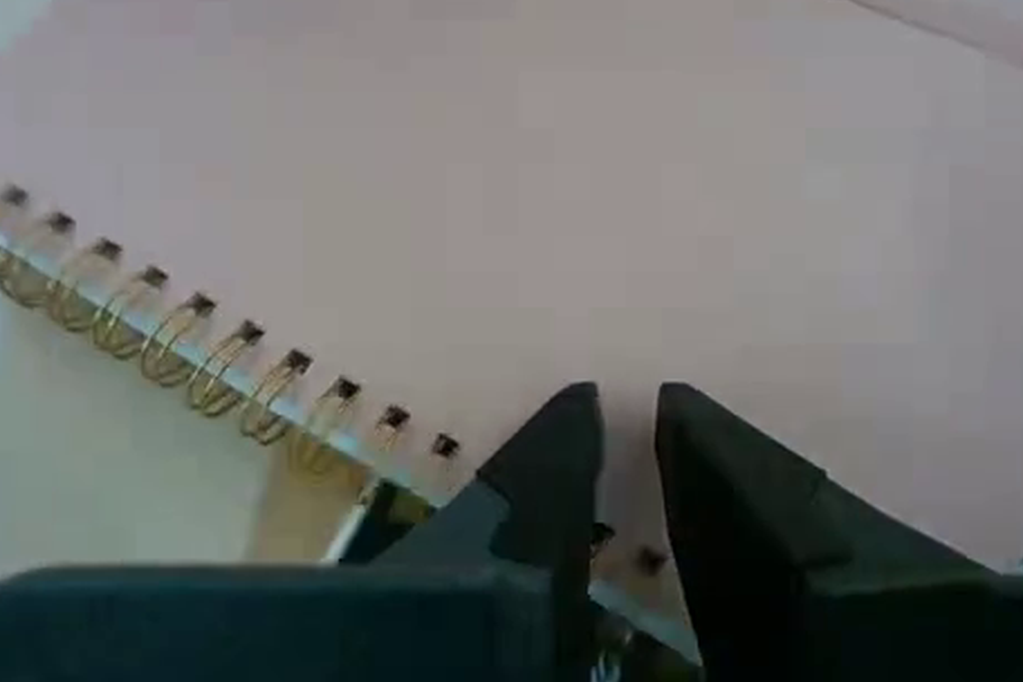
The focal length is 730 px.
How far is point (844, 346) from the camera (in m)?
0.120
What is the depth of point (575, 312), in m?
0.121
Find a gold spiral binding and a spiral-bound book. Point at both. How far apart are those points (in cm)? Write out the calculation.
Gold spiral binding: at (167, 371), depth ≈ 11.4 cm
Spiral-bound book: at (447, 144), depth ≈ 13.4 cm
Gap in the image plane ≈ 5.7 cm
Depth gap = 13.4 − 11.4 = 2.0 cm
Distance = √(gap in the image plane² + depth gap²) = √(5.7² + 2.0²) = 6.0 cm
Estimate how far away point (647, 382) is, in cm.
11.9
